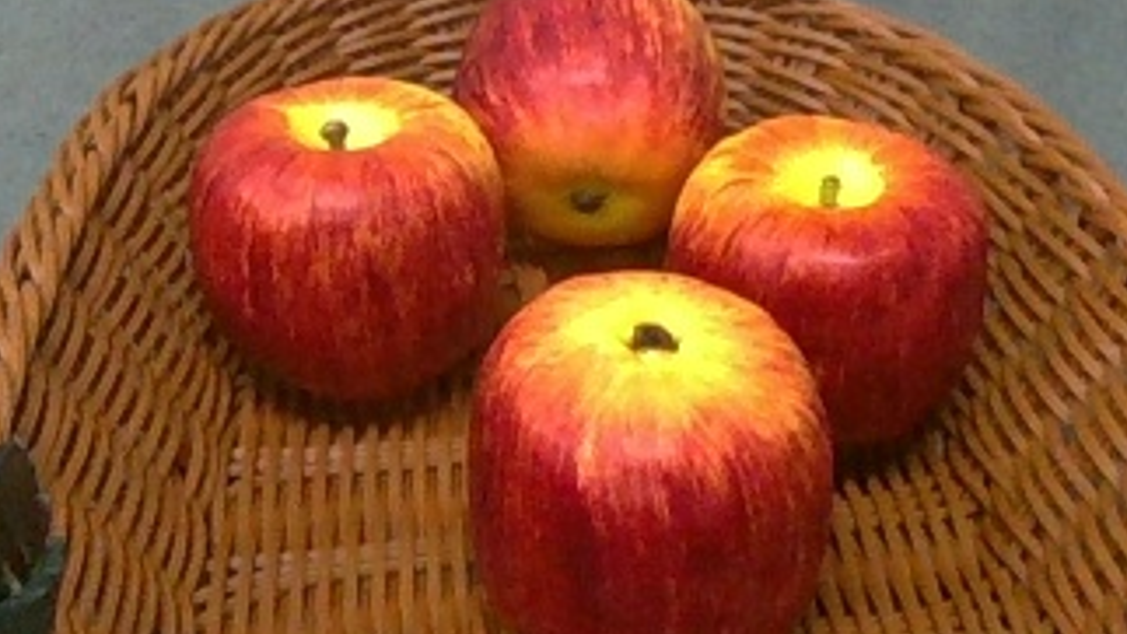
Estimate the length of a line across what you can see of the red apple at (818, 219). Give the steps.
Physical size ≈ 6.7 cm
Edge pixels: (741, 134), (957, 373)
Apparent size = √((957 - 741)² + (373 - 134)²) = 322 px
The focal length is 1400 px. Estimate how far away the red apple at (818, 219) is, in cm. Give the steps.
Depth = focal length × physical size / apparent size = 1400 × 6.7 / 322 = 29.1 cm
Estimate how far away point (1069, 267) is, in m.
0.31
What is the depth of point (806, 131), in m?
0.31
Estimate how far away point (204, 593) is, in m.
0.27
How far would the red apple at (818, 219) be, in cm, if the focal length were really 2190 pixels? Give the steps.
Depth = focal length × physical size / apparent size = 2190 × 6.7 / 322 = 45.6 cm
